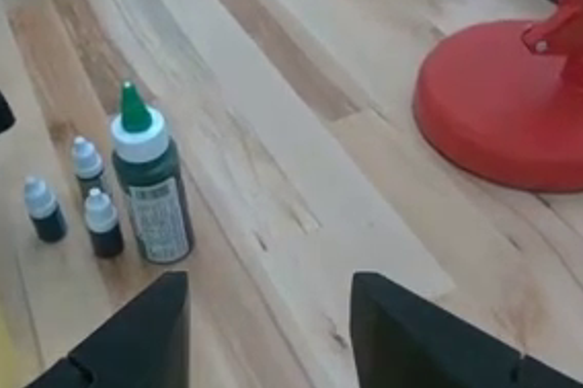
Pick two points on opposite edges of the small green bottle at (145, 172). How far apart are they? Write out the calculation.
Real size: about 3.1 cm
Edge pixels: (120, 178), (179, 166)
Size in the image = sqrt((179 - 120)^2 + (178 - 166)^2) = 60 px
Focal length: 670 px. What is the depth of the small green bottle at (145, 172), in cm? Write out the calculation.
Depth = focal length * real size / size in the image = 670 * 3.1 / 60 = 34.6 cm
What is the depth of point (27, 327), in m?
0.374
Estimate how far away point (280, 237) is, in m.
0.398
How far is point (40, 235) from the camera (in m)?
0.412
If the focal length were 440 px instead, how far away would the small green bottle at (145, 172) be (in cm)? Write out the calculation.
Depth = focal length * real size / size in the image = 440 * 3.1 / 60 = 22.7 cm
